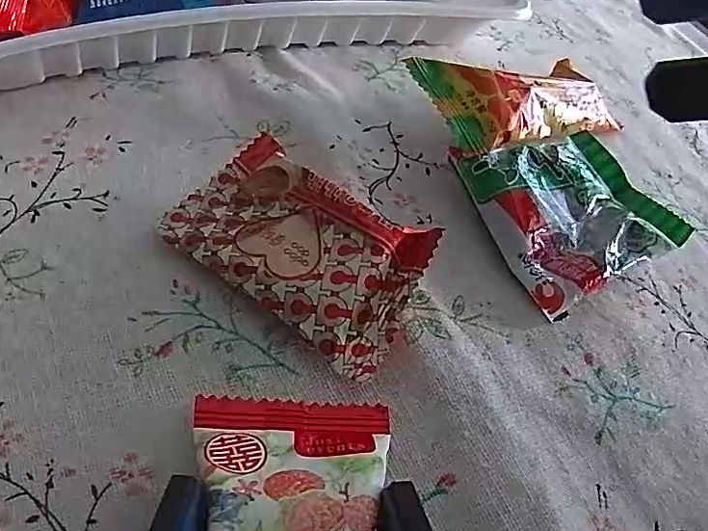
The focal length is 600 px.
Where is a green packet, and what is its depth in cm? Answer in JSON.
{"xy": [569, 213], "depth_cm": 18.1}
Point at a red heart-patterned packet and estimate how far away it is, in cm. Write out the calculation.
Pixel: (300, 256)
Edges: (260, 307), (349, 191)
Size in the image = sqrt((349 - 260)^2 + (307 - 191)^2) = 146 px
Physical size: about 3.8 cm
Distance from the camera = focal length * physical size / size in the image = 600 * 3.8 / 146 = 15.6 cm
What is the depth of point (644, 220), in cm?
18.3
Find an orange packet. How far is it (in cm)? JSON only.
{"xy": [511, 102], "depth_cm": 18.3}
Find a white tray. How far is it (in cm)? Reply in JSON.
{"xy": [213, 35], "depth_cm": 21.1}
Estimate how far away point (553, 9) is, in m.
0.313
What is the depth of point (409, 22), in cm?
22.7
